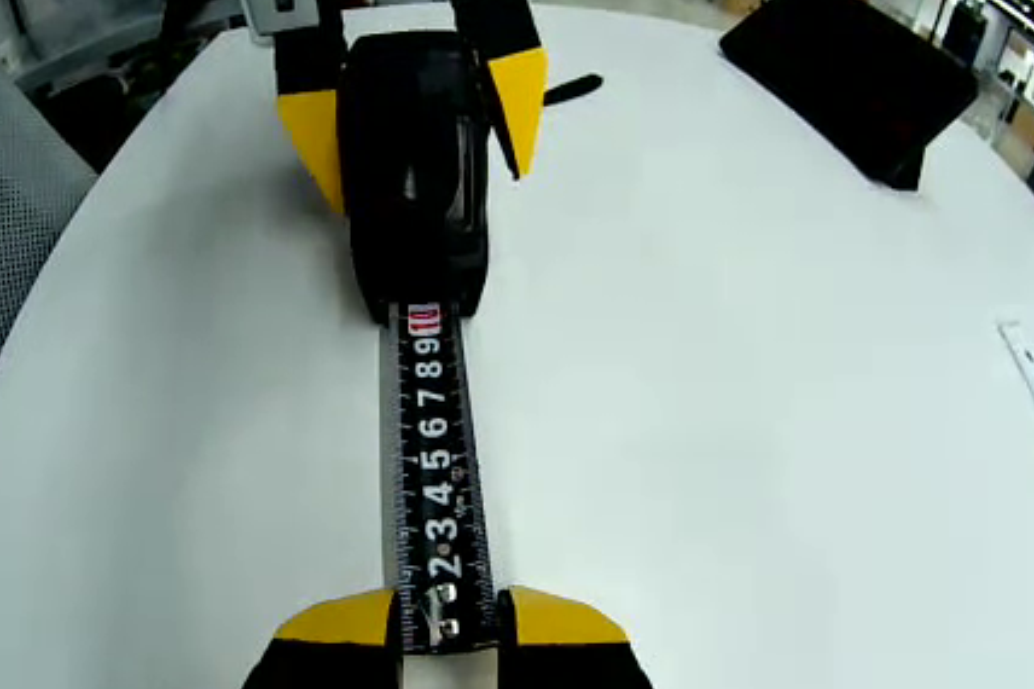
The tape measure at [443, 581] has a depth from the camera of 11.8 centimetres.
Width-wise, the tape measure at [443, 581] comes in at 2.3 centimetres.
